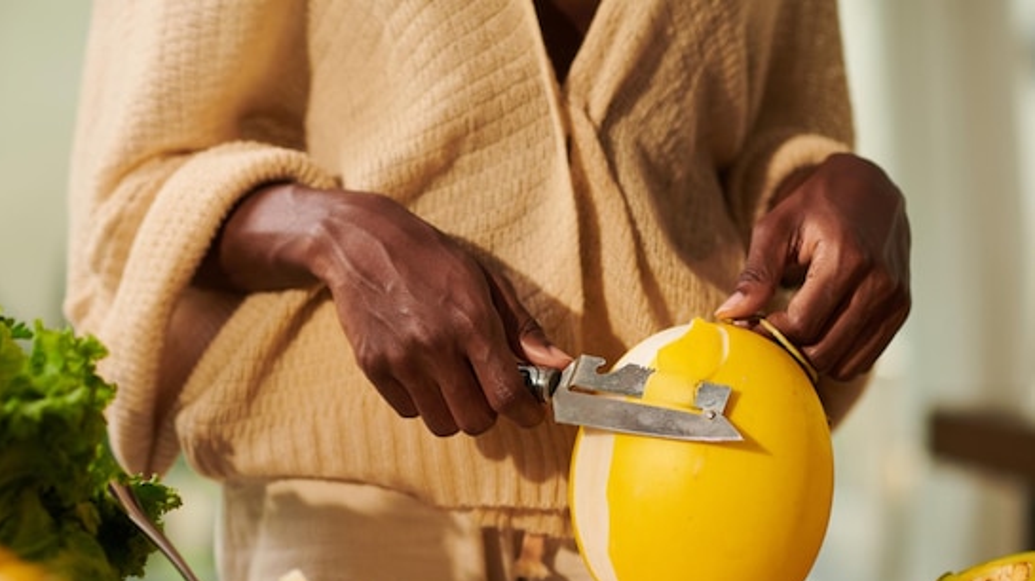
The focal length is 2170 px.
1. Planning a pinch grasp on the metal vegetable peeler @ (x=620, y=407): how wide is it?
0.04m
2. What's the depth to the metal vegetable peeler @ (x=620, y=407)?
1.28m
